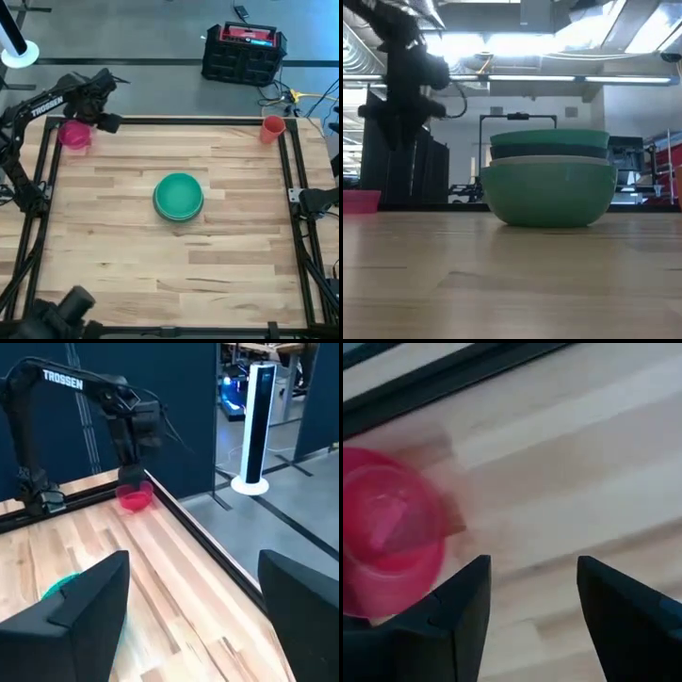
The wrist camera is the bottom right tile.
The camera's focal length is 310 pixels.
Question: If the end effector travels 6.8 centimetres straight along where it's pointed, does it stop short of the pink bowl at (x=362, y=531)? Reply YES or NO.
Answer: YES.

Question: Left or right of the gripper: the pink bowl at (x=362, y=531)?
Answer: Left.

